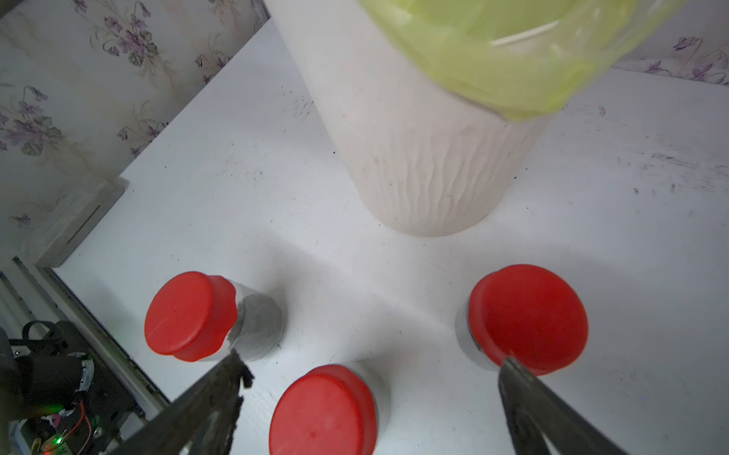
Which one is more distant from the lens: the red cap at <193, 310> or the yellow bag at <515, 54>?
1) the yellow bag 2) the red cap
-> 2
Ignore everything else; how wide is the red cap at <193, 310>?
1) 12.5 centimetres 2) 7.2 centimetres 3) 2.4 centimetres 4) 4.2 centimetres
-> 2
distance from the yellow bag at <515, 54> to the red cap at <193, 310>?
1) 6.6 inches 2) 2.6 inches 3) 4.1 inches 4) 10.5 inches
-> 4
